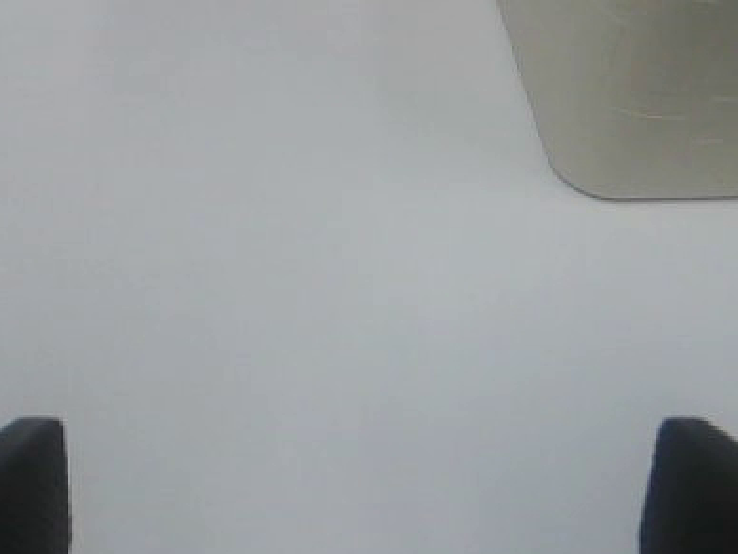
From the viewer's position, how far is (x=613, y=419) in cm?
41.2

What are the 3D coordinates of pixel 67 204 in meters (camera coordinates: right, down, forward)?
(-0.144, -0.035, 0.453)

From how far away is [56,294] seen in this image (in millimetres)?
421

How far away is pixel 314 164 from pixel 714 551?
396mm

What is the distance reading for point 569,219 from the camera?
1.571 feet

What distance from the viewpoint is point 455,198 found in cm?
48.0

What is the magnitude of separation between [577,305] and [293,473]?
0.515 feet

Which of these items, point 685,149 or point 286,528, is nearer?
point 286,528

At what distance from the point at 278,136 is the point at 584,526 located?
24.5 centimetres

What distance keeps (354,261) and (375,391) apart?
7.0cm

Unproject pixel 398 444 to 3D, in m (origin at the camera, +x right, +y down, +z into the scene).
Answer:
(0.012, 0.069, 0.394)

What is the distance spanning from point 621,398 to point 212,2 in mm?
324

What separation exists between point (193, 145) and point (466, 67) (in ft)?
0.543

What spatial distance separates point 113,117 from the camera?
1.608 feet

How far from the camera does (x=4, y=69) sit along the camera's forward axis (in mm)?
503

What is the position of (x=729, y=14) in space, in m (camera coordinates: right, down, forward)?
(0.147, -0.108, 0.390)

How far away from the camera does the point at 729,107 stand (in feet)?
1.437

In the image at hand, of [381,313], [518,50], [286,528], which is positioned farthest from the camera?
[518,50]

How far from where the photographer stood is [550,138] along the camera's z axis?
0.493 meters

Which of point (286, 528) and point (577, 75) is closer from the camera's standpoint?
point (286, 528)

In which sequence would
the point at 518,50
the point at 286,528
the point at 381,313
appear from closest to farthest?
1. the point at 286,528
2. the point at 381,313
3. the point at 518,50

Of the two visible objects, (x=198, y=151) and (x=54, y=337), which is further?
(x=198, y=151)

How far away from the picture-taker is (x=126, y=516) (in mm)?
364
